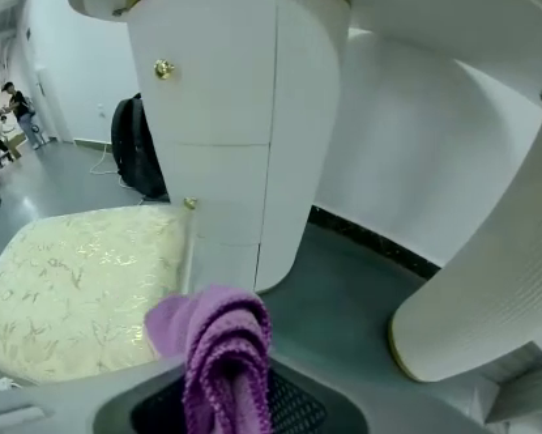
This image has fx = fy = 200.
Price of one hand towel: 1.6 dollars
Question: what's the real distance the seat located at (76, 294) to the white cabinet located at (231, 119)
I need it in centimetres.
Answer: 28.0 cm

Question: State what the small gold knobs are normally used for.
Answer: Pulling open drawers or doors

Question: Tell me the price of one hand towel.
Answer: One hand towel costs 1.6 dollars.

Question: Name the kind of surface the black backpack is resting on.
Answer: A grey floor

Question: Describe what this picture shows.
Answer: A purple towel hangs in front of a cream patterned seat and a white cabinet with gold knobs, with a black backpack and a person in the background.

